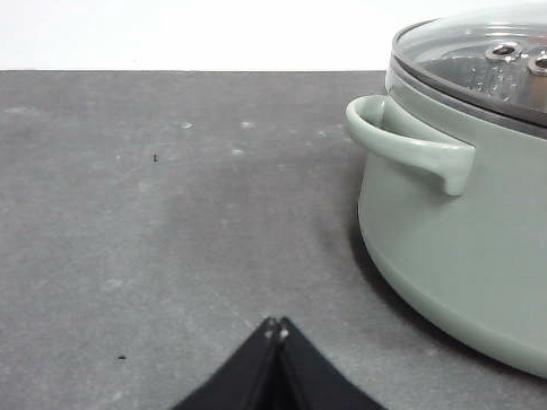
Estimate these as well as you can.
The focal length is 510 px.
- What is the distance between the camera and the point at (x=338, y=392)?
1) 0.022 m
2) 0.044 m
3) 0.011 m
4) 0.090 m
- 4
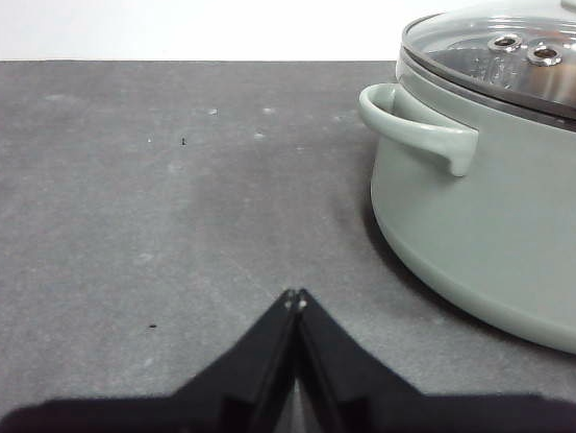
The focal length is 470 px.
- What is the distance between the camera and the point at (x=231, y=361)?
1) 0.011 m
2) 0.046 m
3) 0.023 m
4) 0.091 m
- 4
